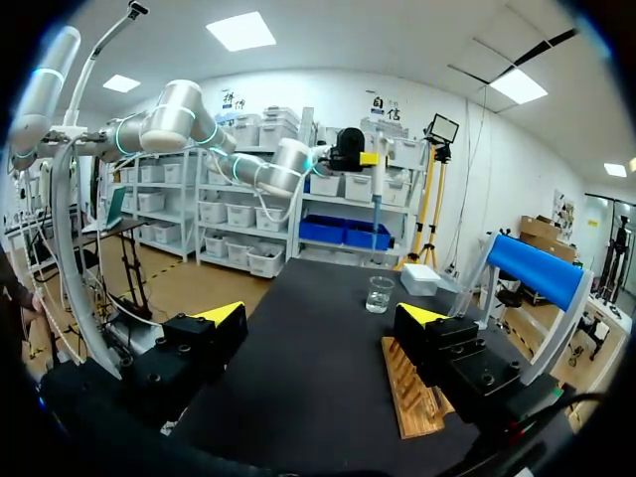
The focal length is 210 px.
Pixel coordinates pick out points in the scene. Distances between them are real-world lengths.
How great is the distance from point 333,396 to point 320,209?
2.29m

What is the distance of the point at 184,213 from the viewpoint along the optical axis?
207.5 centimetres

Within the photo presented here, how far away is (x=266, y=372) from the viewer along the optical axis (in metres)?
0.29

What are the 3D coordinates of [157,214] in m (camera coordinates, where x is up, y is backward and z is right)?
(0.239, -2.174, -2.217)

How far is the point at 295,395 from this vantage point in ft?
0.83

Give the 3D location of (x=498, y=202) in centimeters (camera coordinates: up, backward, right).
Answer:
(42.6, -219.9, 252.2)

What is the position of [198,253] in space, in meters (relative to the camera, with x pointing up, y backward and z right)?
(-0.264, -2.203, -1.494)

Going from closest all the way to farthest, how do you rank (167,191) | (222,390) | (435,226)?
(222,390), (435,226), (167,191)

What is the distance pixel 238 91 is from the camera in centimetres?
225.1

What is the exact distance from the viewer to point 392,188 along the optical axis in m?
1.77

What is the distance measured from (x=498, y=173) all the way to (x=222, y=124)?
12.913ft

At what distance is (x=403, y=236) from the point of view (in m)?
2.31

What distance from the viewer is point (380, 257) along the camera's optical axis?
2321 mm

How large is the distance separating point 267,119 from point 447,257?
2.71 metres

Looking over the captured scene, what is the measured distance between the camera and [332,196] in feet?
6.17

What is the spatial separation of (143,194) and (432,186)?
3.87 metres

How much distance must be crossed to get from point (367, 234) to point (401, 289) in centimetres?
122.1

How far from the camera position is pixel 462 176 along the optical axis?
7.238 feet

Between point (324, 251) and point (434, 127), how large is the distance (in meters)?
1.67

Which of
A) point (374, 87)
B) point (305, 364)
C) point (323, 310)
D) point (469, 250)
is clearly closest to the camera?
point (305, 364)

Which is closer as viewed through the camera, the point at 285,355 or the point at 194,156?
the point at 285,355

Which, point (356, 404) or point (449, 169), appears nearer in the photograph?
point (356, 404)
